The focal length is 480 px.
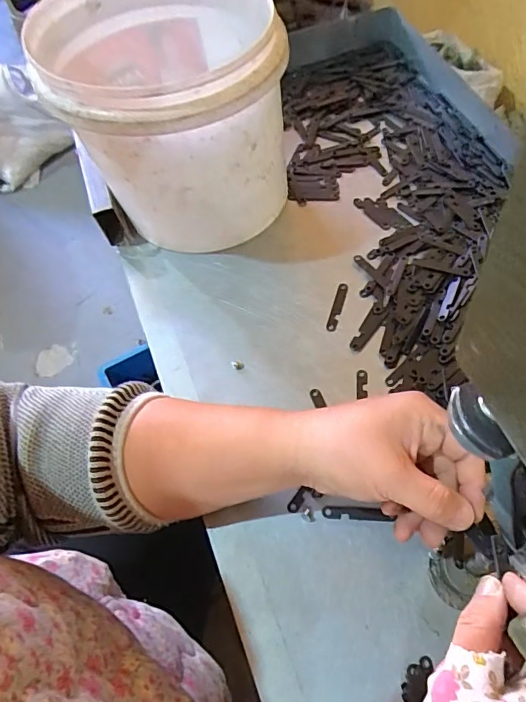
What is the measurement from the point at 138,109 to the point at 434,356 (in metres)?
0.276

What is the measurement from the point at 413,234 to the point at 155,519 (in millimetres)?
333

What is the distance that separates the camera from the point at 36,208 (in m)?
1.855

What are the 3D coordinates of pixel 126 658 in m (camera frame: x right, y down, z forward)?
(-0.078, 0.187, 0.294)

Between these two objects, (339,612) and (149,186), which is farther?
(149,186)

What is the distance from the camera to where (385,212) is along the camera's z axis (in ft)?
1.569

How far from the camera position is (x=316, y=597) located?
299 mm

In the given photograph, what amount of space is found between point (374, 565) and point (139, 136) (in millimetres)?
339

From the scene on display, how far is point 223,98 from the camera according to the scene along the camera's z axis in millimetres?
363

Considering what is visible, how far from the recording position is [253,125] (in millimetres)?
397

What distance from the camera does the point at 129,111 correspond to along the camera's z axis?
1.199 ft

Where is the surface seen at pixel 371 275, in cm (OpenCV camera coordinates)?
(10.4, -6.7, 43.2)

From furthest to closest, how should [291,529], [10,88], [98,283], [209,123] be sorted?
[10,88] > [98,283] > [209,123] > [291,529]

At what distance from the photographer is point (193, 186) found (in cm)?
42.2

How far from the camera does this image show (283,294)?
1.455ft

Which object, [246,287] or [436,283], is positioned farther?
[246,287]

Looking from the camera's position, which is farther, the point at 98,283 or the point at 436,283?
the point at 98,283

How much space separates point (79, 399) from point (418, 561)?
9.62 inches

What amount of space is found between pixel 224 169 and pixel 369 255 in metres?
0.143

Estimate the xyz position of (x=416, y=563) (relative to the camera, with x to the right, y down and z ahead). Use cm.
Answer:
(10.4, 14.1, 29.1)

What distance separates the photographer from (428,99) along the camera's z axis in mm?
555

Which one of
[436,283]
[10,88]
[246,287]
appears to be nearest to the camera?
[436,283]

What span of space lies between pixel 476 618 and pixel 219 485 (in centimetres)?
16.4
